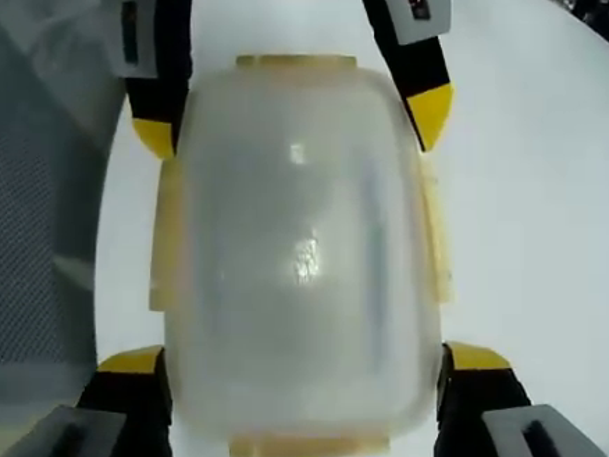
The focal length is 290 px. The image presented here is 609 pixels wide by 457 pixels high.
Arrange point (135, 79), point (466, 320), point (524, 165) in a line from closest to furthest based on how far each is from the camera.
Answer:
1. point (135, 79)
2. point (466, 320)
3. point (524, 165)

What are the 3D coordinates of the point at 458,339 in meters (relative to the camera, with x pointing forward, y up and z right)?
(0.173, -0.078, 0.105)

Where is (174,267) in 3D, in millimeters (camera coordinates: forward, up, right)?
(126, -19, -60)

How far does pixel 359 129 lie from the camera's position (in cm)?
15.1

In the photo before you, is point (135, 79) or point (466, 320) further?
point (466, 320)

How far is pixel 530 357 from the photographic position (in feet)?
0.56

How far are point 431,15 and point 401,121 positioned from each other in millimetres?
81

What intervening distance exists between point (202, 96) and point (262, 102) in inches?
1.36

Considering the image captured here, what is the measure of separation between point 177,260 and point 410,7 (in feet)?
0.46

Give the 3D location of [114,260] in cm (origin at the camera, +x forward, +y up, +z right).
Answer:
(17.4, -2.4, -13.1)

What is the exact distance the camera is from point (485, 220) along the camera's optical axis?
0.643 ft

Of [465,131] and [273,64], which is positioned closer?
[273,64]

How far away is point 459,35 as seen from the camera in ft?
0.82

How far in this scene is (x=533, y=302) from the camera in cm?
18.3

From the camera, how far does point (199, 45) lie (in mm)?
221

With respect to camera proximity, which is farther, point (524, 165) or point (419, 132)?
point (524, 165)

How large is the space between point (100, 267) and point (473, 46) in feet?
1.36

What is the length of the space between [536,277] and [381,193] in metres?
0.17

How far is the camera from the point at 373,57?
0.740 ft

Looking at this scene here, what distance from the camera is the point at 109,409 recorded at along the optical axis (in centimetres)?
5.6

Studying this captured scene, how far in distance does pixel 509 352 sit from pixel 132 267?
282 mm

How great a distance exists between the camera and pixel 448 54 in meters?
0.24

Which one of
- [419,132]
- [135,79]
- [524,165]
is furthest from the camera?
[524,165]
